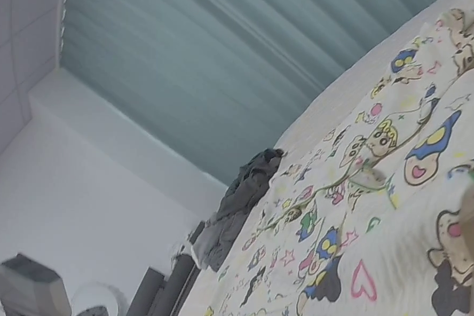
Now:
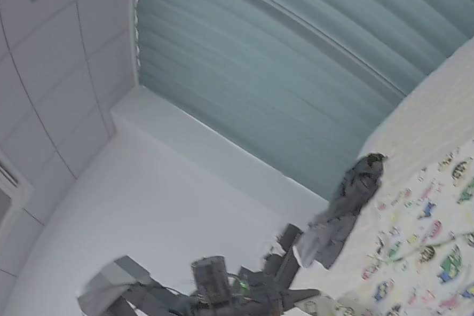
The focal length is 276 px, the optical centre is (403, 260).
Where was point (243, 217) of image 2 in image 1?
[155, 214]
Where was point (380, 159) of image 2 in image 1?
[278, 155]
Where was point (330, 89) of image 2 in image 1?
[249, 81]
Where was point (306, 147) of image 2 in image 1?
[222, 140]
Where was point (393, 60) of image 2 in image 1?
[315, 54]
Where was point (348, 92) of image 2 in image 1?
[268, 85]
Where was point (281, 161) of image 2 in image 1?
[197, 154]
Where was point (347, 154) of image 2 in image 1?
[265, 150]
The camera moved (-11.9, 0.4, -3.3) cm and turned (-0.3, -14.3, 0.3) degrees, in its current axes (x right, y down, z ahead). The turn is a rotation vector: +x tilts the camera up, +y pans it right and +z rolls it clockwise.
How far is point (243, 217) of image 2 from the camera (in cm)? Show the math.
Same point in image 1: (155, 214)
Lens distortion: too large to triangulate
Depth by eye ≈ 256.1 cm
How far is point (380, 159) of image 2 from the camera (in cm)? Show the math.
Same point in image 1: (278, 155)
Lens distortion: too large to triangulate
Depth by eye ≈ 100.9 cm
